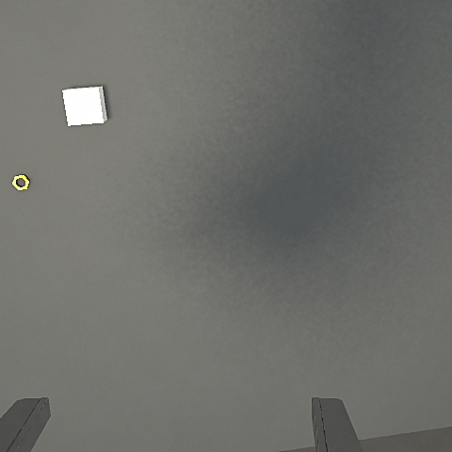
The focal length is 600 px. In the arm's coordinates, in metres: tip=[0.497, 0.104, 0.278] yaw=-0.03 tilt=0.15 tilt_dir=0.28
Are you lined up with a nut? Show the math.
Nut: at (16, 182)
Going straight down, the gripper lands at: (177, 185)
Gap right in the image ≈ -0.109 m
Gap up in the image ≈ 0.006 m
Image right, in the arm's axes = (cos(yaw), sin(yaw)) = (cos(-0.03), sin(-0.03)) = (1.000, -0.030)
Image up, in the arm's axes = (-sin(yaw), cos(yaw)) = (0.030, 1.000)
Move = gap right × image right + gap up × image up = -0.109 × (1.000, -0.030) + 0.006 × (0.030, 1.000) = (-0.109, 0.009) m
Goal = tip + move = (0.497, 0.104) + (-0.109, 0.009) = (0.388, 0.113) m
Distance to move = √((-0.109)² + 0.009²) = 0.109 m
Lined up (within 0.02 m)? 0.109 ≥ 0.02, so no
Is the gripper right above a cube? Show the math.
Cube: at (85, 105)
Going straight down, the gripper lands at: (177, 185)
Gap right in the image ≈ -0.057 m
Gap up in the image ≈ 0.058 m
Image right, in the arm's axes = (cos(yaw), sin(yaw)) = (cos(-0.03), sin(-0.03)) = (1.000, -0.030)
Image up, in the arm's axes = (-sin(yaw), cos(yaw)) = (0.030, 1.000)
Move = gap right × image right + gap up × image up = -0.057 × (1.000, -0.030) + 0.058 × (0.030, 1.000) = (-0.055, 0.060) m
Goal = tip + move = (0.497, 0.104) + (-0.055, 0.060) = (0.442, 0.164) m
Distance to move = √((-0.055)² + 0.060²) = 0.081 m
Lined up (within 0.02 m)? 0.081 ≥ 0.02, so no
